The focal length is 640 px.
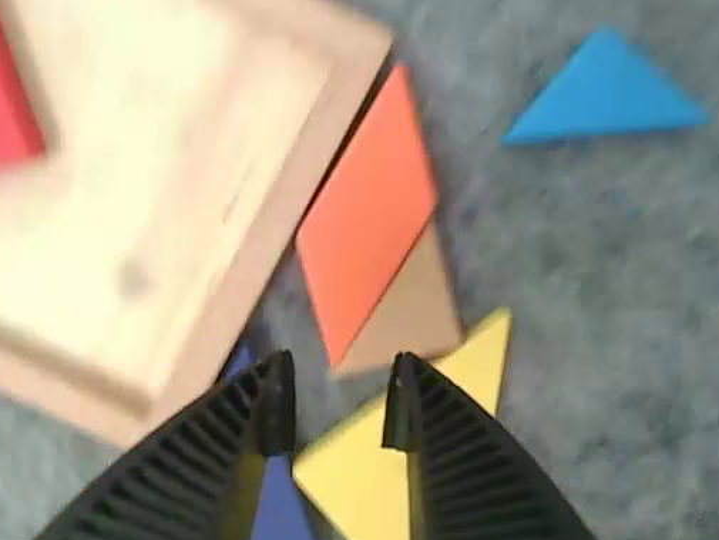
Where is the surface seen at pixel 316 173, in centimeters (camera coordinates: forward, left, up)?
(15.2, 1.0, 2.3)

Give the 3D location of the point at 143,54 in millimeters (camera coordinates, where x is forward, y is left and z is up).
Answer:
(153, 52, 52)

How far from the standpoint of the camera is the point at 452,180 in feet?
0.541

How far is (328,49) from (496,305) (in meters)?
0.077

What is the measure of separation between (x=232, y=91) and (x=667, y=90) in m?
0.102

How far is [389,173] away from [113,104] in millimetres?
69

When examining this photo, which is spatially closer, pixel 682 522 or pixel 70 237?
pixel 70 237

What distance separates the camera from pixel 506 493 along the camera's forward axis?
9.2 cm

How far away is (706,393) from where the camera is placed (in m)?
0.177

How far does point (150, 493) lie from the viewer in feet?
0.285

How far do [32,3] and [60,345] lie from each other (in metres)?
0.084

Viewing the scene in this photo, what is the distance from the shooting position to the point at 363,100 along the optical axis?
6.24 inches

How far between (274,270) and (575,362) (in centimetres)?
8.3

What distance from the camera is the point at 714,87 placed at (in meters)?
0.165

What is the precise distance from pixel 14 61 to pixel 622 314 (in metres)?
0.165

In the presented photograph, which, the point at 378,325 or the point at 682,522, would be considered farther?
the point at 682,522

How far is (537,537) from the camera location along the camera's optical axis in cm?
8.4

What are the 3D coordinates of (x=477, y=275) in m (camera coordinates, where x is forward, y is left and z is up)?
(0.170, -0.030, -0.001)

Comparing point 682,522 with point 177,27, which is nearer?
point 177,27

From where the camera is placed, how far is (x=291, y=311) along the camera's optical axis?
0.549 feet

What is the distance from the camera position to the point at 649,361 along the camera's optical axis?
17.5cm
